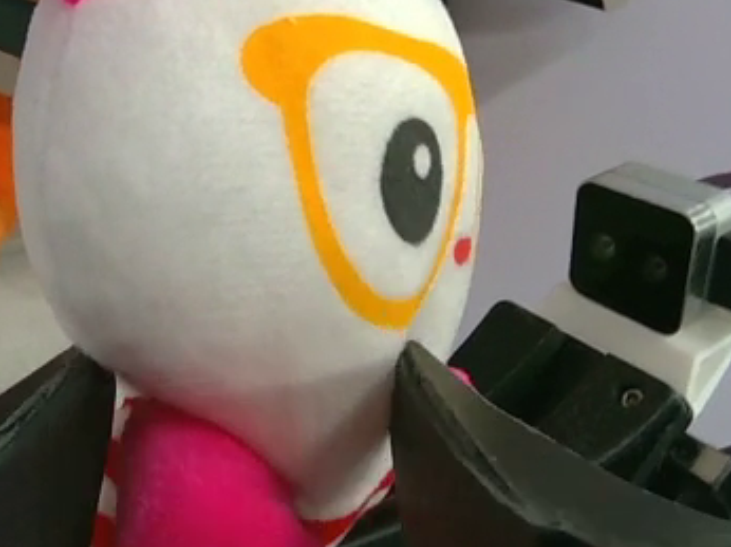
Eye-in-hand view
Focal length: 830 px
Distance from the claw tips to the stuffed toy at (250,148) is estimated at 0.045 m.
